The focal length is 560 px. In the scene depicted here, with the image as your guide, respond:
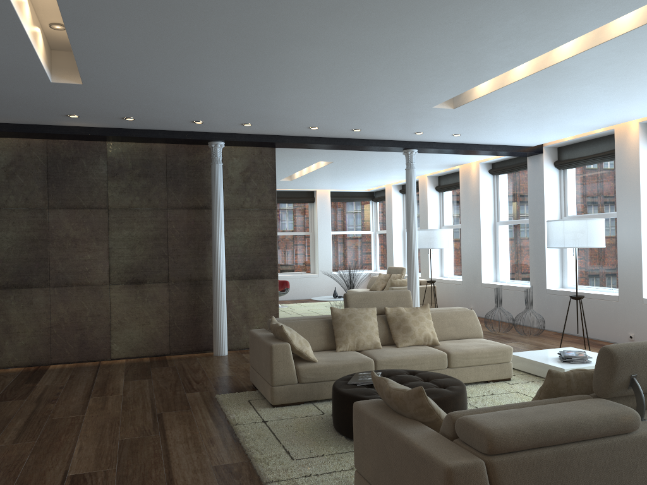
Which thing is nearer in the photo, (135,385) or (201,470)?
(201,470)

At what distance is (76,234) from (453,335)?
16.1 feet

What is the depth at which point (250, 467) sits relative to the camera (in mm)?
3707

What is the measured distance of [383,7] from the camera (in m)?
3.64

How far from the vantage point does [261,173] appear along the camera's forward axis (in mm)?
8085

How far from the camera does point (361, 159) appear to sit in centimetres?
1007

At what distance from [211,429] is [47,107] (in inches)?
153

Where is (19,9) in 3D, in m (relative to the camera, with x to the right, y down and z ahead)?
(-2.00, -1.54, 3.69)

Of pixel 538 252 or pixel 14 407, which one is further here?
pixel 538 252

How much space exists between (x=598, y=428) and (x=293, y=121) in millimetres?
5285

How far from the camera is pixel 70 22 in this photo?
3777 mm

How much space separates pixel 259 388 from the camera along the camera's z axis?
17.8 feet

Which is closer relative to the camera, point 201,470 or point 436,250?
point 201,470

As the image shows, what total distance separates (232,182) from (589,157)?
534 cm

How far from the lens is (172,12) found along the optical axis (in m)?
3.65

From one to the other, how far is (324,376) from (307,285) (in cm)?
1026

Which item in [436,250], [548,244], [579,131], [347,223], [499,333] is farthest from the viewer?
[347,223]

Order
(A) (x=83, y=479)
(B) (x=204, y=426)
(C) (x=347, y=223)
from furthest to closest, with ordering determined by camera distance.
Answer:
(C) (x=347, y=223), (B) (x=204, y=426), (A) (x=83, y=479)

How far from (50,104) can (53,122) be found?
2.89 feet

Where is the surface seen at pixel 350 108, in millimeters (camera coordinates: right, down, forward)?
(309, -1510, 6302)

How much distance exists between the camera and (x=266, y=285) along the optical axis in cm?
809

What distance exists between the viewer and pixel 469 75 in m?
5.16

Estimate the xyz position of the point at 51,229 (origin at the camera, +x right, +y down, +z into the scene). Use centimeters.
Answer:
(-349, -17, 720)
